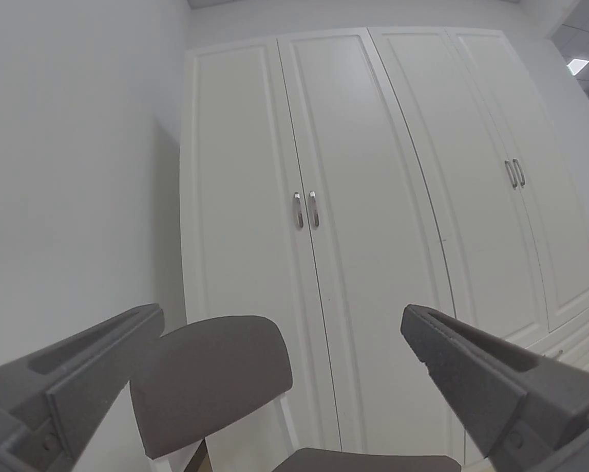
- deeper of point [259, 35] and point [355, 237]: Point [259, 35]
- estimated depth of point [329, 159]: 820 mm
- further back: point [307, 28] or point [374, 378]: Point [307, 28]
